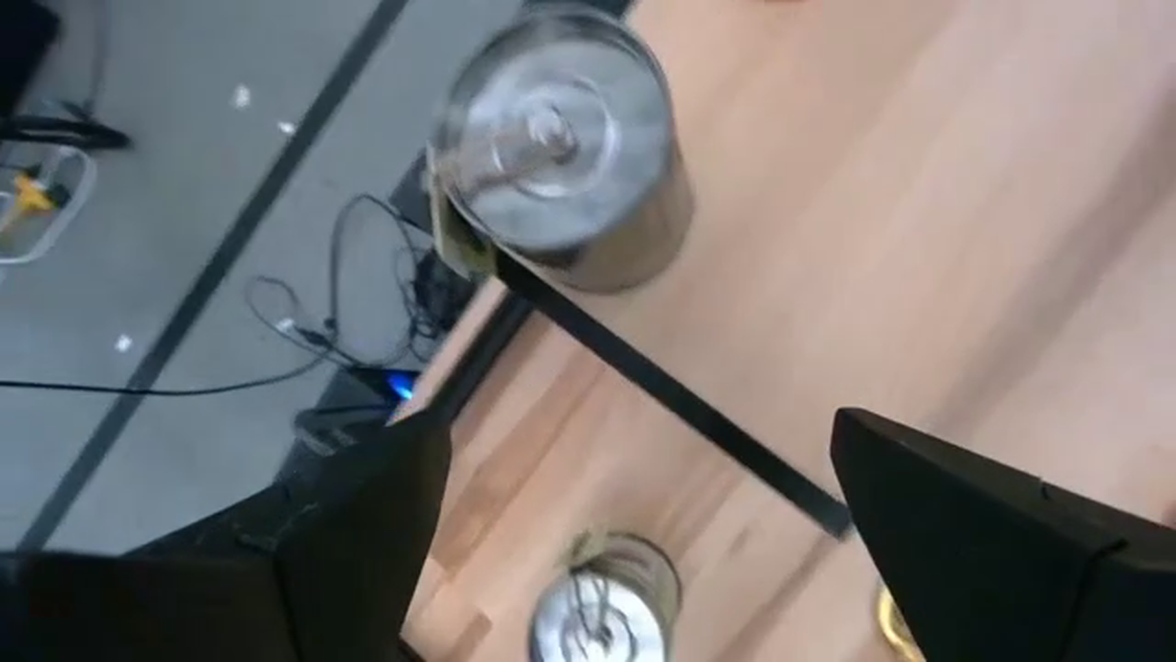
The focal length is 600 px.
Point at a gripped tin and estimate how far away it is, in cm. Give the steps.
Pixel: (557, 109)
Opposite edges: (514, 250), (642, 44)
Size in pixels = √((642 - 514)² + (250 - 44)²) = 243 px
Real size ≈ 7.3 cm
Depth = focal length · real size / size in pixels = 600 · 7.3 / 243 = 18.0 cm
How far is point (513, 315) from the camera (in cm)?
41.8
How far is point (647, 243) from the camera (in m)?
0.212
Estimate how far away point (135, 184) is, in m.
1.595
